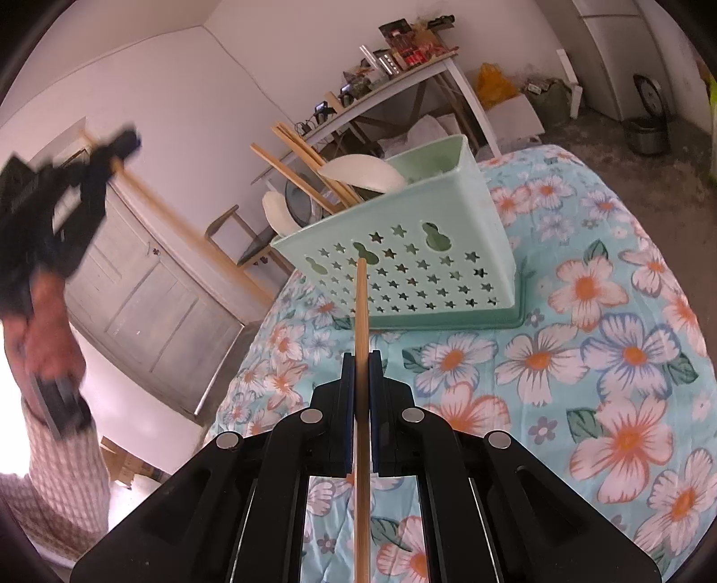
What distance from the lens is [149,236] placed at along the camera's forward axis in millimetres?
1399

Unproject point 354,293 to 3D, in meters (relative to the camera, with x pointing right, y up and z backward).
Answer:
(-0.011, 0.001, -0.258)

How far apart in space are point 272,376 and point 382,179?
26.7 cm

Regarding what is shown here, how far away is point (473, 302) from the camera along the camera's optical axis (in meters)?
0.203

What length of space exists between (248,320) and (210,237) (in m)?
0.646

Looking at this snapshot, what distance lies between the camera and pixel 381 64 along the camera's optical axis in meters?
1.036

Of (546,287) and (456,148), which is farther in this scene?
(546,287)

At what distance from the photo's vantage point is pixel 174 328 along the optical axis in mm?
1482

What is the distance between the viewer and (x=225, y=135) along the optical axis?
1709 millimetres

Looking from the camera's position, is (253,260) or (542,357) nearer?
(542,357)

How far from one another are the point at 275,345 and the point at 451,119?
1524 mm

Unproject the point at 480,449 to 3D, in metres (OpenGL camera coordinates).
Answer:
(0.033, -0.045, -0.066)

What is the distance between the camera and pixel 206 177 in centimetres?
158.5

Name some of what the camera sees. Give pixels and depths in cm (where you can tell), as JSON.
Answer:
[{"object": "green basket", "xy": [417, 265], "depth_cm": 19.0}, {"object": "wooden chopstick", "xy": [361, 314]}]

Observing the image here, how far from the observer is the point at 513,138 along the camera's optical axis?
132.2 centimetres

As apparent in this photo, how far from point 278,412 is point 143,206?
5.931 feet

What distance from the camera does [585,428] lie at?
0.356 ft

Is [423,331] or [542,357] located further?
[423,331]
